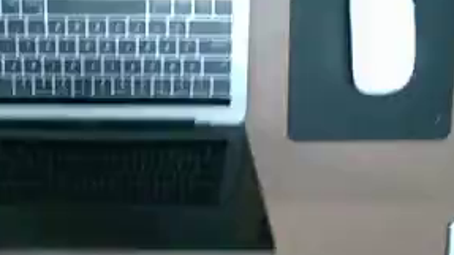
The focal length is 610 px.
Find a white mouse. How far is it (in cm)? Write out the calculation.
Position in the image: (382, 7)
Endpoints: (350, 33), (415, 31)
Size in the image = sqrt((415 - 350)^2 + (33 - 31)^2) = 65 px
True size ≈ 5.9 cm
Distance = focal length * true size / size in the image = 610 * 5.9 / 65 = 55.4 cm
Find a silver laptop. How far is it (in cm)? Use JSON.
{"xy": [76, 7], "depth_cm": 57.4}
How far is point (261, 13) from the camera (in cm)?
58.1
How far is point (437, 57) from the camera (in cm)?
59.1
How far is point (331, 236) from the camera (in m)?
0.629
